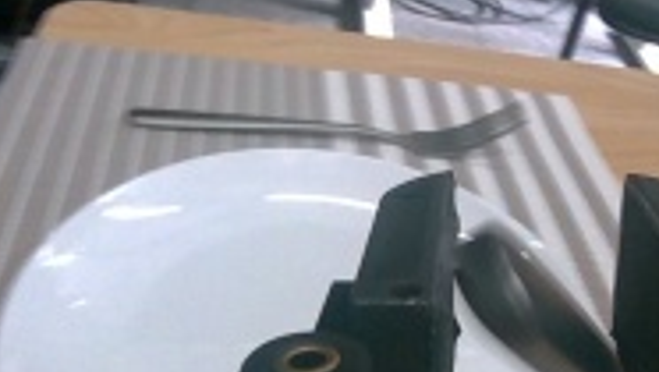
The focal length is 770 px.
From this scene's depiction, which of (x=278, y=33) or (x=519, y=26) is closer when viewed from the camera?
(x=278, y=33)

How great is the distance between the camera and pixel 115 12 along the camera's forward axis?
18.72 inches

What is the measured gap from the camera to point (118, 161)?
14.17 inches

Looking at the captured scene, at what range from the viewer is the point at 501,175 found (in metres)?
0.389

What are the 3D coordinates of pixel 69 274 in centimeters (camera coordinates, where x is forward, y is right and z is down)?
(28.0, -8.7, 3.1)

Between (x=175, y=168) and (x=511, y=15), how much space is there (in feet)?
6.281

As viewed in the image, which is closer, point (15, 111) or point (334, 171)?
point (334, 171)

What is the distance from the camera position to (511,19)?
2.078 meters

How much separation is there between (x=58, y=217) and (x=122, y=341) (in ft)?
0.247

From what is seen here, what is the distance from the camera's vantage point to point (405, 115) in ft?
1.387

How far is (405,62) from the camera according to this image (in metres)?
0.475

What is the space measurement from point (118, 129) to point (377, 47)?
0.572 ft

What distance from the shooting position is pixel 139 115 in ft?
1.273

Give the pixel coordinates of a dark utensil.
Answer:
(550, 324)

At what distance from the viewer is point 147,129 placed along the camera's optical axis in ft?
1.254

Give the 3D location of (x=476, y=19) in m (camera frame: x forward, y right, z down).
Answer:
(2.047, 0.397, -0.446)

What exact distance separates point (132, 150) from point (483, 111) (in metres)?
0.192

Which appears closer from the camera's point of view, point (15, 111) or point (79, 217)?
point (79, 217)
